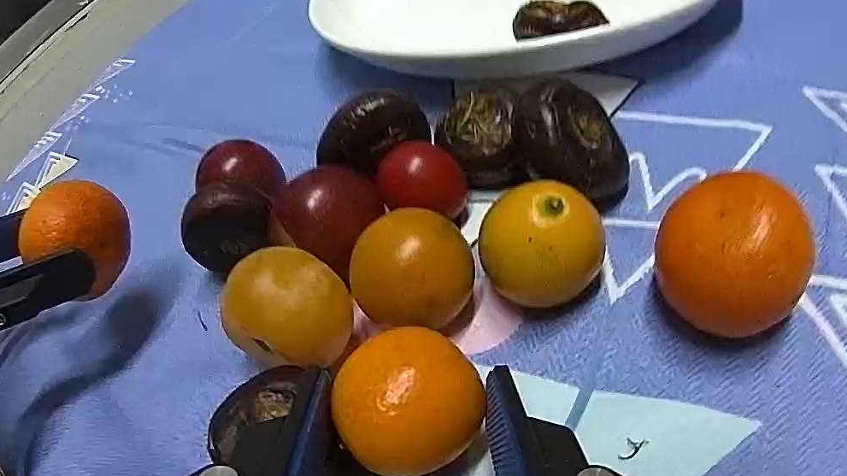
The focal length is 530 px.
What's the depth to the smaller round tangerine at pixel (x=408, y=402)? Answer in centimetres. 10.7 centimetres.
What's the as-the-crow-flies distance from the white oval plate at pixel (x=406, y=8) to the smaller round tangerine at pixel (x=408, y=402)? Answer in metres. 0.268 metres.
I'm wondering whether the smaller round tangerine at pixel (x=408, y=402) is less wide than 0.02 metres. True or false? False.
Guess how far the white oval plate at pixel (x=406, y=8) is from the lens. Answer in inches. 12.0 inches.
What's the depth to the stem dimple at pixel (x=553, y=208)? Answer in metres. 0.134 metres.
